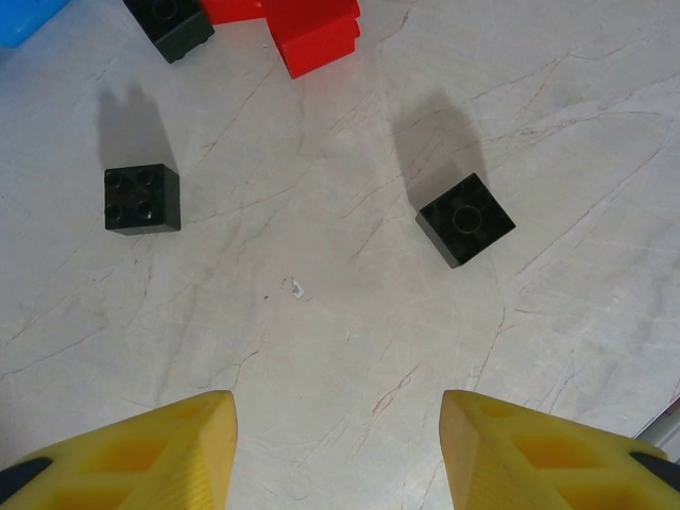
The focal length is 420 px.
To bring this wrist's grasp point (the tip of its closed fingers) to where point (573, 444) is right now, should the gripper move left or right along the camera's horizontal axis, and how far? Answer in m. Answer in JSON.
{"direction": "right", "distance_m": 0.039}

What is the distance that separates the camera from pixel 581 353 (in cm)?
20.5

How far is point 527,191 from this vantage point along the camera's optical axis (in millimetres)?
215

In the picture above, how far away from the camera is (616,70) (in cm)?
21.9

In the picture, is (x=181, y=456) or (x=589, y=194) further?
(x=589, y=194)

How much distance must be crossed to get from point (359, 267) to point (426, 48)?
0.126 metres

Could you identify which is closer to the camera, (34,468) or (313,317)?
(34,468)

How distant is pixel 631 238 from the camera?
20.9cm

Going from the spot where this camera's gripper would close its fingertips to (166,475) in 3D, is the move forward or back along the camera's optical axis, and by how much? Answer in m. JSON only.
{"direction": "back", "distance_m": 0.034}

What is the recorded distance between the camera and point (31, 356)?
221mm

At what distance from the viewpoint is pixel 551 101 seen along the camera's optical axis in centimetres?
21.9

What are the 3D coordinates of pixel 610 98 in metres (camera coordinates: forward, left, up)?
(0.218, -0.146, 0.083)

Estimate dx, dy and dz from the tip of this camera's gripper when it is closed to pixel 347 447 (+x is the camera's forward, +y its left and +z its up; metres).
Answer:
(0.114, -0.006, -0.060)

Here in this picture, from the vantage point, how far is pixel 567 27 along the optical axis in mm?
223

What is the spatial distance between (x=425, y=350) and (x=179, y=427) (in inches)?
6.15

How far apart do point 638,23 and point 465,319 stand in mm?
184

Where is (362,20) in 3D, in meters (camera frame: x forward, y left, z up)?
(0.231, -0.016, 0.131)

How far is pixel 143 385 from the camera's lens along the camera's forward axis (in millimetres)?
216

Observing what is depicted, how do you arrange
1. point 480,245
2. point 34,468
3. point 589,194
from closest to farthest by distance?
point 34,468, point 480,245, point 589,194

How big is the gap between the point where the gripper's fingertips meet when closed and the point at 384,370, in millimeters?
121

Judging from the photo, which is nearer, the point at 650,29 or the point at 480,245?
the point at 480,245

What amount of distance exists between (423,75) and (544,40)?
0.068 meters

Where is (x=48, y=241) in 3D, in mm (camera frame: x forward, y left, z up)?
(228, 158, 8)

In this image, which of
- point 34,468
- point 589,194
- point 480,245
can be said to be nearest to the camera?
point 34,468

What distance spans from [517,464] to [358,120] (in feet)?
0.638

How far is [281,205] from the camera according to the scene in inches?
8.74
